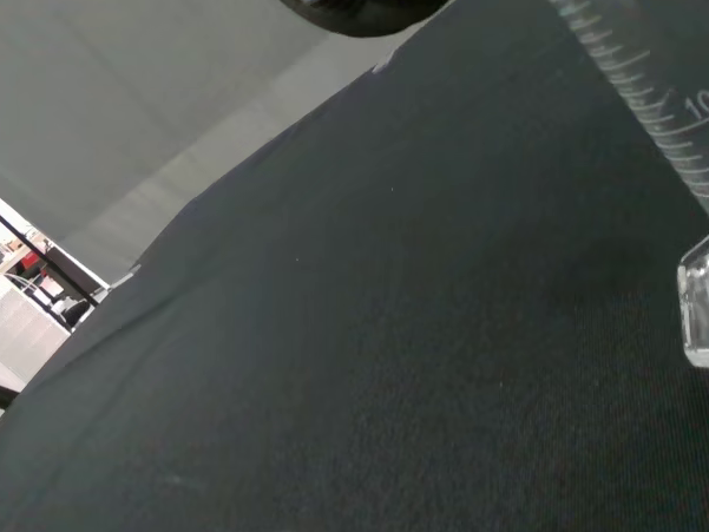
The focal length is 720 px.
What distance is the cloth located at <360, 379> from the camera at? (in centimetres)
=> Approximately 23.6 cm.
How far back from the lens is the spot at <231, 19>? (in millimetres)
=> About 1291 mm from the camera.
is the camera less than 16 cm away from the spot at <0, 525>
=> No.
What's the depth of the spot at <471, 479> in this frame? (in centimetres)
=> It's roughly 16.4 cm from the lens.
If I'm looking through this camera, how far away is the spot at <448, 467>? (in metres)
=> 0.172 m, roughly.
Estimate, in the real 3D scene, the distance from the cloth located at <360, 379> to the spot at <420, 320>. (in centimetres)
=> Somewhere around 2.8 cm.
